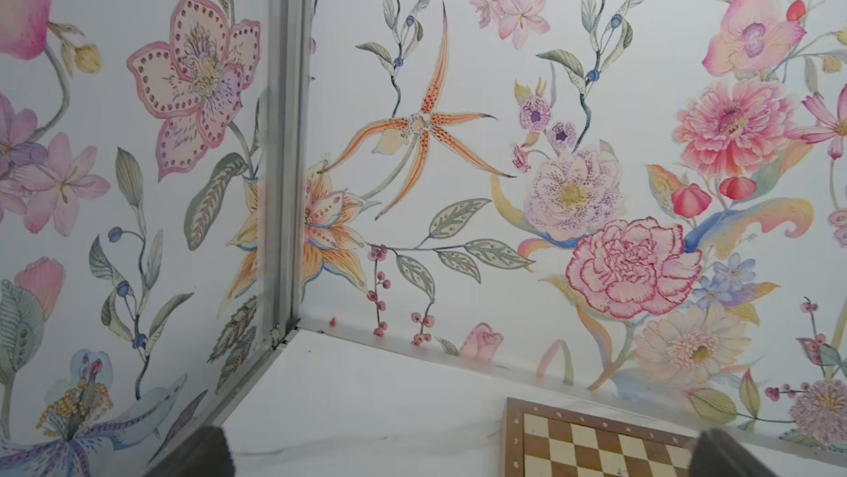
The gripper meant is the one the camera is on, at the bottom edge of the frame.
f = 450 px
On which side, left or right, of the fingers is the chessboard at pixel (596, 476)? Right, I think.
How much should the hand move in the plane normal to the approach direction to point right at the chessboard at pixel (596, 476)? Move 0.115 metres to the right and 0.323 metres down.
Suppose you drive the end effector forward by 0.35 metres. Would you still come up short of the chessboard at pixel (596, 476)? no
